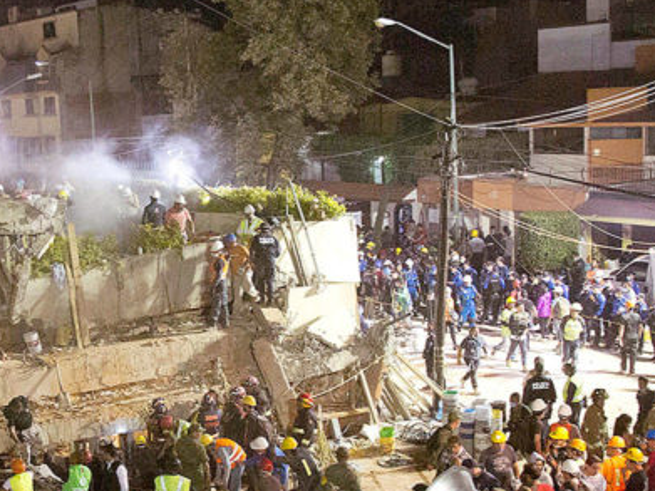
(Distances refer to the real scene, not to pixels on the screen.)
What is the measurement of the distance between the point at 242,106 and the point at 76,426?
67.5 ft

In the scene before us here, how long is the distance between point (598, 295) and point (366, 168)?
16995mm

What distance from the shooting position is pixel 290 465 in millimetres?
14250

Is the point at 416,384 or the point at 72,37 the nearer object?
the point at 416,384

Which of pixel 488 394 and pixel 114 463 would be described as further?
pixel 488 394

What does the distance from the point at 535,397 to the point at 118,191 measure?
12.5 metres

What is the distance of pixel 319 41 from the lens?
3479 cm

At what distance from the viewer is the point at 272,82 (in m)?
35.6

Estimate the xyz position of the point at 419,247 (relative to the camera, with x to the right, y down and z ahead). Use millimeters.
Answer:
(2638, 83, 32702)

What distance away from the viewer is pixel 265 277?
2051 centimetres

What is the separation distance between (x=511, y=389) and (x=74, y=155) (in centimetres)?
2496

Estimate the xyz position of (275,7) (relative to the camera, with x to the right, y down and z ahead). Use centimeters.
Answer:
(-175, -756, 3446)

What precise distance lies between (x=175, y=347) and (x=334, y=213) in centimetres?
554

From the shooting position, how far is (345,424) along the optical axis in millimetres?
19421

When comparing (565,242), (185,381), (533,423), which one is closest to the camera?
(533,423)

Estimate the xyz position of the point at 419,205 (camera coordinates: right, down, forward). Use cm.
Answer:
(320, -142, 3990)

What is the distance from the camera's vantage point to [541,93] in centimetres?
4176

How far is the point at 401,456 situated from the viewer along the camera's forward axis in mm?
17343

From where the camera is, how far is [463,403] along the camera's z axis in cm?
2088

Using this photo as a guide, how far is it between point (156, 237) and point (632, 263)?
14412 millimetres

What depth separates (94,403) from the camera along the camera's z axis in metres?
18.1

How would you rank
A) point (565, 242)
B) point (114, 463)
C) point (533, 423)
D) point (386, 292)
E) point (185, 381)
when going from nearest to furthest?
1. point (114, 463)
2. point (533, 423)
3. point (185, 381)
4. point (386, 292)
5. point (565, 242)

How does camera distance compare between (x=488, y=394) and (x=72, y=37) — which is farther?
(x=72, y=37)
